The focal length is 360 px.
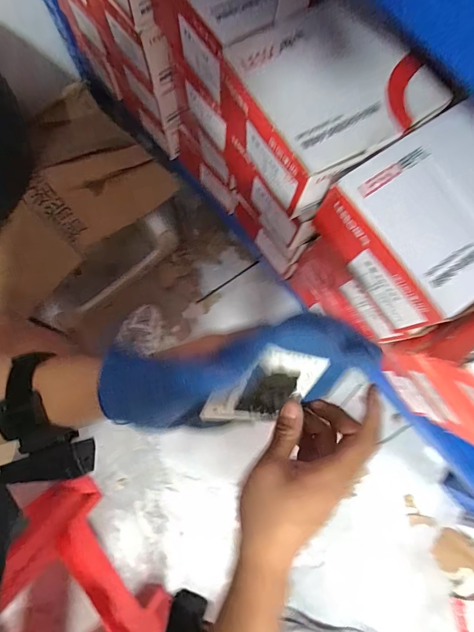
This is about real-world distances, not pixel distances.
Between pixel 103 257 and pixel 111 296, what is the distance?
97 mm

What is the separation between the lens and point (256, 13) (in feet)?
1.298

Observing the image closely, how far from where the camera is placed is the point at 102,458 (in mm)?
865

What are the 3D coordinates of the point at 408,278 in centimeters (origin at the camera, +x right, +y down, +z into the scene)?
(16.8, -3.7, 35.4)

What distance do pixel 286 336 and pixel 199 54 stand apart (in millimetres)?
400

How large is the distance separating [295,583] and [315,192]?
90.5 cm

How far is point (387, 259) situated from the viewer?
0.363 m

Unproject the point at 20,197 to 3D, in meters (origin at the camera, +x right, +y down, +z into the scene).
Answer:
(-0.453, -0.248, 0.759)

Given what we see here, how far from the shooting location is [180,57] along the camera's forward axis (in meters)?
0.494

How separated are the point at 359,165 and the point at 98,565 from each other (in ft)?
2.872

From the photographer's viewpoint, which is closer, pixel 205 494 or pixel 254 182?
pixel 254 182

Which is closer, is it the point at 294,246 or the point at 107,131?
the point at 294,246

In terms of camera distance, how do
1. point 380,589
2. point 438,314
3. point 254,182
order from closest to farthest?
point 438,314 → point 254,182 → point 380,589

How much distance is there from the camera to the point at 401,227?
368 millimetres

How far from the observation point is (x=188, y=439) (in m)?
0.887

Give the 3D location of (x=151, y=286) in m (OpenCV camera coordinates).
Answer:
(-0.216, -0.076, 0.924)

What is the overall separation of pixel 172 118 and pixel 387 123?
0.454 meters

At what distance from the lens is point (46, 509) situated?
0.744 meters

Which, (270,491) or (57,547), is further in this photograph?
(57,547)

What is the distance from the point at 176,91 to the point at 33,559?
825 mm

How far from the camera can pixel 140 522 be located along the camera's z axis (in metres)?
0.875

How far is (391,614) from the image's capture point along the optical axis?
85.6 centimetres

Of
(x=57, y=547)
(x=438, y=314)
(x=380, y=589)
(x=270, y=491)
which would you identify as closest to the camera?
(x=270, y=491)
